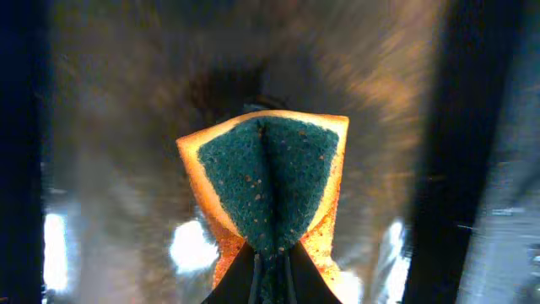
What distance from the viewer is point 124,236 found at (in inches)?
5.01

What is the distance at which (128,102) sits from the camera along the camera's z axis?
118 millimetres

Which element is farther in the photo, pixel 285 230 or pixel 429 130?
pixel 429 130

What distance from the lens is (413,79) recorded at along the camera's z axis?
13.3 cm

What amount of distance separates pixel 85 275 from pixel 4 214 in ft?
0.150

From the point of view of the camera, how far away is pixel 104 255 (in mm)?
127

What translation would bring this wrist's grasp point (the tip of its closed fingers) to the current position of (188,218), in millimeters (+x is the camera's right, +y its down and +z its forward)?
(-39, -2, 35)

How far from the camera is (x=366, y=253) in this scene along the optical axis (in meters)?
0.146

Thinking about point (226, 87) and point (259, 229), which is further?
point (226, 87)

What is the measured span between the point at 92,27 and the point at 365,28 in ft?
0.389

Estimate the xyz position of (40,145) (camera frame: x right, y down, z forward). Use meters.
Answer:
(-0.097, -0.003, 0.112)

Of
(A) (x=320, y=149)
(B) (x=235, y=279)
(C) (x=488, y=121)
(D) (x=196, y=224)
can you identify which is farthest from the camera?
(D) (x=196, y=224)

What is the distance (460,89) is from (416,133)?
0.090 feet

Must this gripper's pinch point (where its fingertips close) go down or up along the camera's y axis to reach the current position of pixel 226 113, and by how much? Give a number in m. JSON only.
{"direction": "up", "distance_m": 0.051}

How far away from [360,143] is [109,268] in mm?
135

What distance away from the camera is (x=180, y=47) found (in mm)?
118

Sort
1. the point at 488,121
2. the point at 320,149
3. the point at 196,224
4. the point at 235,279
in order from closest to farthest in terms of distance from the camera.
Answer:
the point at 235,279 < the point at 320,149 < the point at 488,121 < the point at 196,224

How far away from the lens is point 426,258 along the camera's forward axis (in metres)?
0.132

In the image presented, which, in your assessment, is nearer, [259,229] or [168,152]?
[259,229]

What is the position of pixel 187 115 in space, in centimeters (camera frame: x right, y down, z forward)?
(-3.8, -1.7, 12.2)

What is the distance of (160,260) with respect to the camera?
13.2cm

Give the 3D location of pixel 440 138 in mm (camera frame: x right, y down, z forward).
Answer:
(79, -6, 129)

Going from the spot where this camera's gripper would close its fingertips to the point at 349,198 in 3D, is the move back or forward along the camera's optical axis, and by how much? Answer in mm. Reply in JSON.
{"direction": "forward", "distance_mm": 44}

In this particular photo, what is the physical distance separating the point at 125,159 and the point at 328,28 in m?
0.109

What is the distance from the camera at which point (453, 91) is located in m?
0.124

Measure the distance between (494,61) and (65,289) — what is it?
0.695ft

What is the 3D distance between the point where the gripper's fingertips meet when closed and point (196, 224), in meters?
0.050
